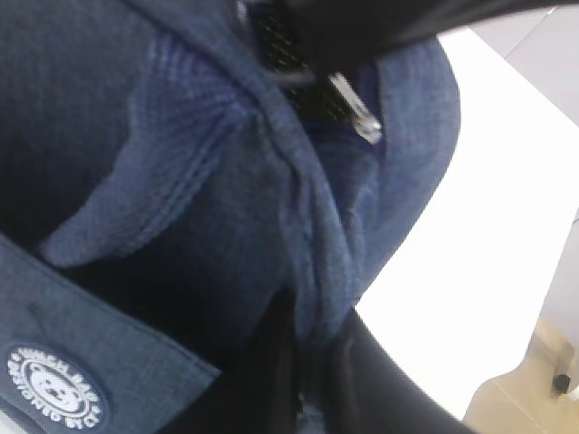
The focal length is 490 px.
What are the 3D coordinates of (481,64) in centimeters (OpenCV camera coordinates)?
(23.8, -18.9, 60.2)

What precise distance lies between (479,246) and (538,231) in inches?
3.82

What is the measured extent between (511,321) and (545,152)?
0.26 metres

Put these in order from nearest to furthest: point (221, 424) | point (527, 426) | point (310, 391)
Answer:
point (221, 424)
point (310, 391)
point (527, 426)

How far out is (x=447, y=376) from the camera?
1.099 ft

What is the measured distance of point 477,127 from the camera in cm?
51.8

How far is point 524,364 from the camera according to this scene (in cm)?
148.1

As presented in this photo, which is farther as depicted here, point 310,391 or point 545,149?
point 545,149

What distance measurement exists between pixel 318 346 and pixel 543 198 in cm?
49.0

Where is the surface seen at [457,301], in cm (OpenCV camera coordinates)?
(12.7, 6.4, 37.3)

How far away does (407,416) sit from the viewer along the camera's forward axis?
0.231 feet

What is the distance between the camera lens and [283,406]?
7.4 cm

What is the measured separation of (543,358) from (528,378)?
0.386 feet

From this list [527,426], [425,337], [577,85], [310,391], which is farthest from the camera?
[527,426]

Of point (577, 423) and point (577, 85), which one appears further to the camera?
point (577, 423)

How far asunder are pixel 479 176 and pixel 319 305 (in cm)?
41.7

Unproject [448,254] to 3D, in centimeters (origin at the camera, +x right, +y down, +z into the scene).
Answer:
(12.8, 3.0, 39.4)

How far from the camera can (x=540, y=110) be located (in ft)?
2.00

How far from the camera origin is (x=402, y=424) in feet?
0.22

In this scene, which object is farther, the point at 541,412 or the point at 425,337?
the point at 541,412

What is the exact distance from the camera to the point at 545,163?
0.55 metres

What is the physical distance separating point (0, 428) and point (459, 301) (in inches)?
11.74

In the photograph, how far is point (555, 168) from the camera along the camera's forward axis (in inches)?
21.73
